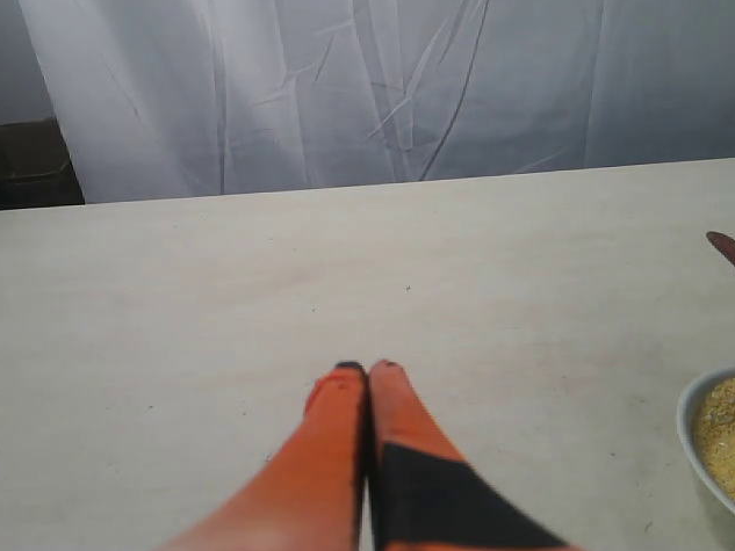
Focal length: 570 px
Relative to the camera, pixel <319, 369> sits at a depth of 42.5 cm.
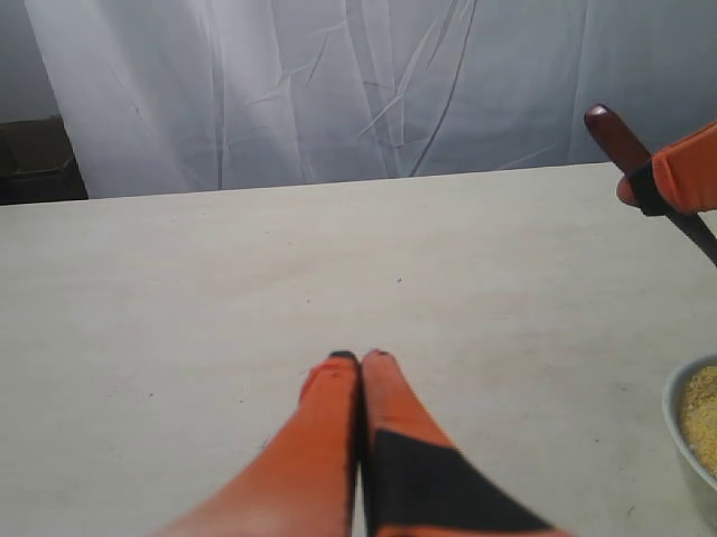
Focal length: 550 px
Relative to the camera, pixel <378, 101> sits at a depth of 75.9 cm.
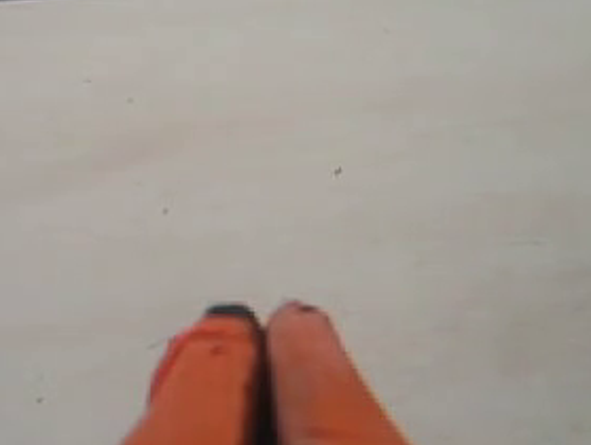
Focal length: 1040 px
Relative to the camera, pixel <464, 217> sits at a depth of 47.5 cm.
